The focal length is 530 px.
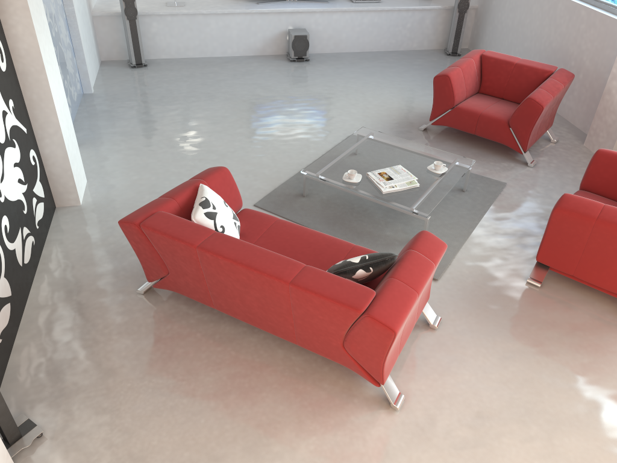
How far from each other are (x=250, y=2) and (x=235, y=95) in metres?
1.99

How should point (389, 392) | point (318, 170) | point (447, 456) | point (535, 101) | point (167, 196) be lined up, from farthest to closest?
point (535, 101), point (318, 170), point (167, 196), point (389, 392), point (447, 456)

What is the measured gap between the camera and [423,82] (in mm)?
7150

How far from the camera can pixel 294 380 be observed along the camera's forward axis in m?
3.15

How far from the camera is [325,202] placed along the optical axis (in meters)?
4.69

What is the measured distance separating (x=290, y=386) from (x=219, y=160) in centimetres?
278

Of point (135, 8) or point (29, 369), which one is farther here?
point (135, 8)

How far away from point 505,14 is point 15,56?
6196 millimetres

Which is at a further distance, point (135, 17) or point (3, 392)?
point (135, 17)

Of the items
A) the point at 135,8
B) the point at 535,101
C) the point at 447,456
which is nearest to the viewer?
the point at 447,456

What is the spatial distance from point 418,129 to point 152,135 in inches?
114

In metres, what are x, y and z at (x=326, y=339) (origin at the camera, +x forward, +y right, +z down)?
(2.93, 0.10, 0.59)

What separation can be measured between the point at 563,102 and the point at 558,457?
15.7 feet

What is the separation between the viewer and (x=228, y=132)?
18.8 ft

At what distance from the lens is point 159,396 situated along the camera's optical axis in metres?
3.03

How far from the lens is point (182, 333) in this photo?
11.2ft

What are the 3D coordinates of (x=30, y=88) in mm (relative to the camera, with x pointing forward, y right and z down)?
(3907, -2033, -1046)

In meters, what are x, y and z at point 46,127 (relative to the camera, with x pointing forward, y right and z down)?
(4.10, -2.01, -0.80)

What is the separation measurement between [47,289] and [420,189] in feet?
9.51

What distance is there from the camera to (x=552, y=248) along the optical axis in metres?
3.79

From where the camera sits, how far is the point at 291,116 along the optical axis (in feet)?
20.1

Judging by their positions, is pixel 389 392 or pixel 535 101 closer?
pixel 389 392

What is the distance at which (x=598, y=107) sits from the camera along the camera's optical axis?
217 inches
